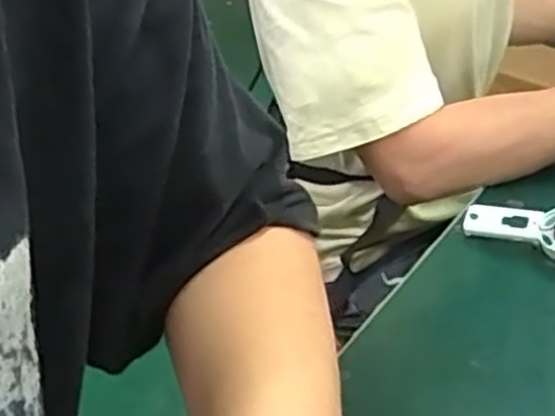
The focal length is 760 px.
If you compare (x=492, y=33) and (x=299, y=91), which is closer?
(x=299, y=91)

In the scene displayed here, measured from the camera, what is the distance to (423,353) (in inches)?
18.17

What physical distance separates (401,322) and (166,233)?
209mm

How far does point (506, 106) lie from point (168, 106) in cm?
41.3

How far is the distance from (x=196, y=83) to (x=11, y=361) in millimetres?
136

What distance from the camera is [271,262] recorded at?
36.8 centimetres

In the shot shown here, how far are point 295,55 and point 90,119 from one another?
1.148 feet

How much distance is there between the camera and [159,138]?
0.312 m

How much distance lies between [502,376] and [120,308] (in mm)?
231

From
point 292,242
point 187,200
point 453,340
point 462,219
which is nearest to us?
point 187,200

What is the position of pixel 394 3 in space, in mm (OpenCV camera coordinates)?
(95, -165, 607)

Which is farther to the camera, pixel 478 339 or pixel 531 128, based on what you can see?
pixel 531 128

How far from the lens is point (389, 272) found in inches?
32.57

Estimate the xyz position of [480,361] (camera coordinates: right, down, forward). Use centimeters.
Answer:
(12.4, 9.4, 45.8)

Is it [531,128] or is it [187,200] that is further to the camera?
[531,128]

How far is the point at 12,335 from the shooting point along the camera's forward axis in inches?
9.93

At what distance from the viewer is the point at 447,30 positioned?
70.7cm

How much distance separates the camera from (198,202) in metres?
0.341

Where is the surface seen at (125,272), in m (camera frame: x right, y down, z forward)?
(-0.065, 0.028, 0.336)

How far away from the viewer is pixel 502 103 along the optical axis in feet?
2.122

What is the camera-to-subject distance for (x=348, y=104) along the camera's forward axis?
610 mm

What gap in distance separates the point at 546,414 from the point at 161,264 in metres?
0.235

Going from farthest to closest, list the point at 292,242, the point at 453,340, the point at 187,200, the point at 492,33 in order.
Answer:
the point at 492,33, the point at 453,340, the point at 292,242, the point at 187,200
